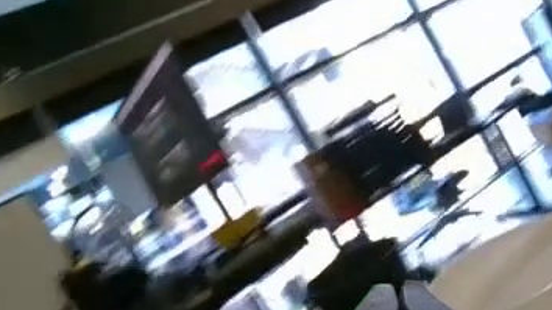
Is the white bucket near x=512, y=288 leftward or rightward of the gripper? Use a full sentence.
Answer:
With the gripper as reference, the white bucket near x=512, y=288 sits to the right.
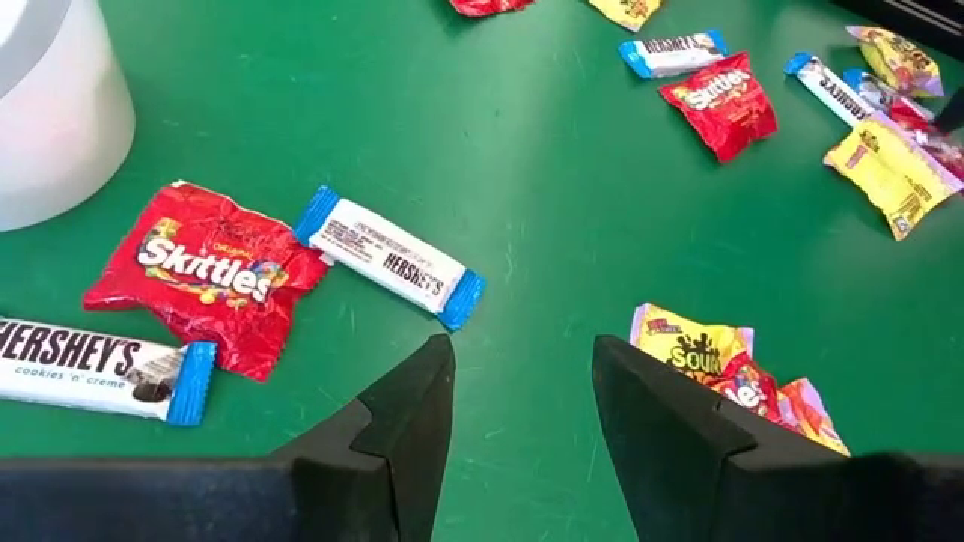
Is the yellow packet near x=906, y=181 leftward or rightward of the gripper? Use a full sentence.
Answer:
With the gripper as reference, the yellow packet near x=906, y=181 sits to the right.
